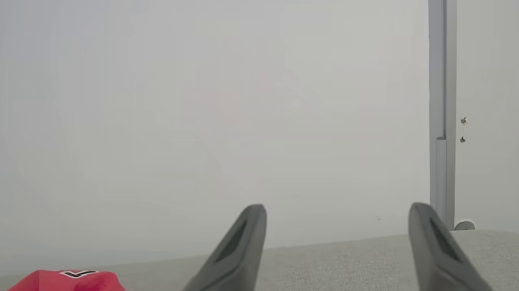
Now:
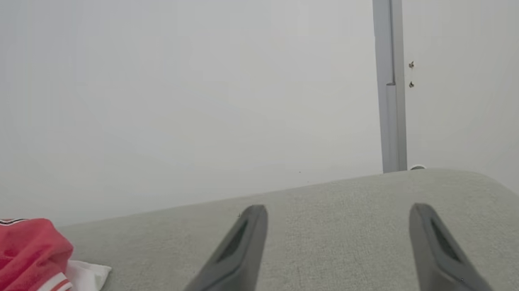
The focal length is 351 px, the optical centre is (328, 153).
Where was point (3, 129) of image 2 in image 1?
[70, 166]
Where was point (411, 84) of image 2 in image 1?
[462, 139]
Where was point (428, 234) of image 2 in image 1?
on the gripper
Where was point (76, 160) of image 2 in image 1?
[132, 199]
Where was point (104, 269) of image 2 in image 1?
out of view
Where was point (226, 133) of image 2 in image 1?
[276, 180]
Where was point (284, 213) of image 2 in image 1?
[333, 274]
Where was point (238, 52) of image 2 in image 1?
[294, 104]
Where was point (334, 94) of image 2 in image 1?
[384, 147]
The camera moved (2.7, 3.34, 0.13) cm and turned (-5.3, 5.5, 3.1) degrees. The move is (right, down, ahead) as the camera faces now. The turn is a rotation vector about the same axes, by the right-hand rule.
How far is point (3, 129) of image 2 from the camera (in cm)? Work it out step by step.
Match in image 1: (70, 166)
Lens distortion: too large to triangulate
Depth by eye ≈ 54.8 cm
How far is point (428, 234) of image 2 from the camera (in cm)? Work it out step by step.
Match in image 1: it moves with the camera, so can't triangulate
Depth by eye ≈ 9.1 cm
